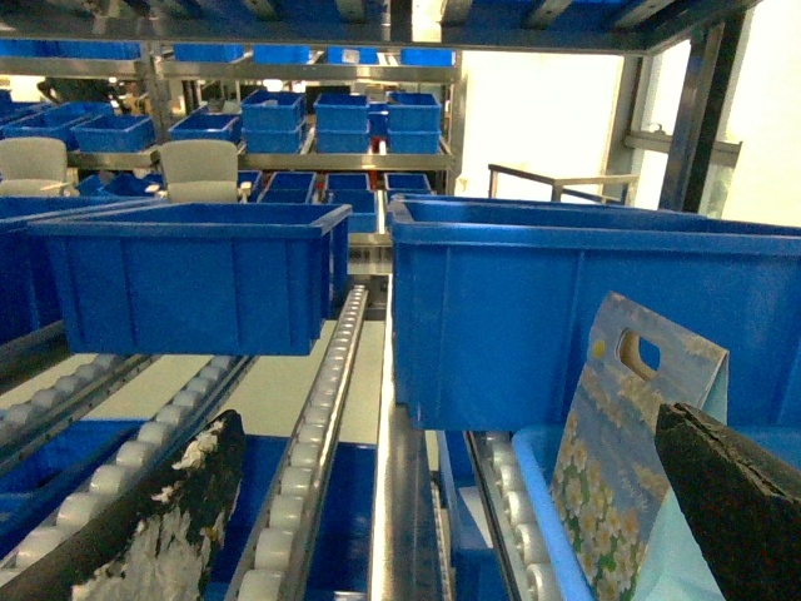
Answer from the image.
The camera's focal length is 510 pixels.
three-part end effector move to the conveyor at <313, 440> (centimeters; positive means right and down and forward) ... -9.7, 26.6, 26.4
